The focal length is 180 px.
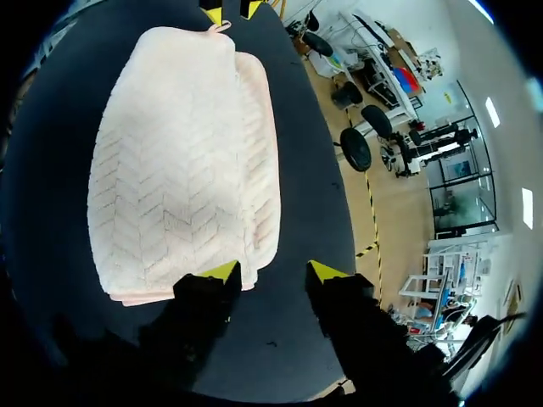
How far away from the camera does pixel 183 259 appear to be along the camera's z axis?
0.514ft

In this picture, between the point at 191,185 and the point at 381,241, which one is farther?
the point at 381,241

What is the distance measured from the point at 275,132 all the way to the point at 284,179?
7.0 centimetres

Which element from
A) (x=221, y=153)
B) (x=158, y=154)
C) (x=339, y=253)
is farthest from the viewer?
(x=339, y=253)

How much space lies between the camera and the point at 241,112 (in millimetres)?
214

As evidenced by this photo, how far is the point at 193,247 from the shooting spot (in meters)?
0.164

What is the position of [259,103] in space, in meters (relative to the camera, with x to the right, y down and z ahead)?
(-0.024, -0.143, 0.232)

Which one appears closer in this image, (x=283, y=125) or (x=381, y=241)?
(x=283, y=125)

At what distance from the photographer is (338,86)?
5.427 ft

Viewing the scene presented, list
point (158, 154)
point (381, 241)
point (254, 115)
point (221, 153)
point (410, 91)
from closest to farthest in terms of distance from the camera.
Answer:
point (158, 154), point (221, 153), point (254, 115), point (410, 91), point (381, 241)

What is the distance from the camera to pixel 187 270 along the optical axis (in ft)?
0.517

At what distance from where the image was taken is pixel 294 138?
26.4 cm

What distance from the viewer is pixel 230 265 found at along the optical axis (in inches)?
3.92

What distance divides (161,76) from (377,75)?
2.815 metres

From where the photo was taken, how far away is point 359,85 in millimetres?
1966

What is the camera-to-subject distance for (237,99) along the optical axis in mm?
211

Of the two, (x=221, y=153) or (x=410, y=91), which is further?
(x=410, y=91)

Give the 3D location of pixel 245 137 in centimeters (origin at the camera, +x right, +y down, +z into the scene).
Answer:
(-3.8, -8.1, 21.4)

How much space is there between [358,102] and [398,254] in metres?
1.884

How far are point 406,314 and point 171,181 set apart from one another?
3.577m

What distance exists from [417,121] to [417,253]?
117.26 inches

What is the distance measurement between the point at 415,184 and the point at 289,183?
11.168 feet

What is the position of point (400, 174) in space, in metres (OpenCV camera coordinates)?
(1.743, -0.384, 2.027)
